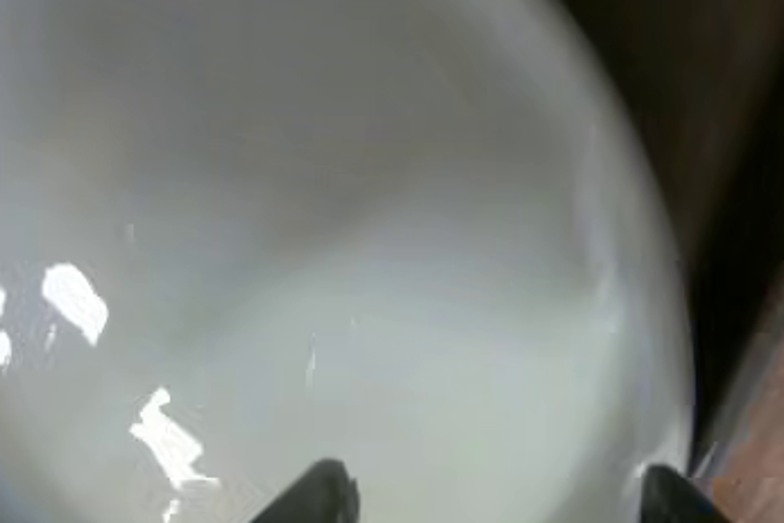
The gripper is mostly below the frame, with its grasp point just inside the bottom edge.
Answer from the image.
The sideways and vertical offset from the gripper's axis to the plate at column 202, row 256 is six centimetres left and zero centimetres up.
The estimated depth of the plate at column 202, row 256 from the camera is fifteen centimetres.
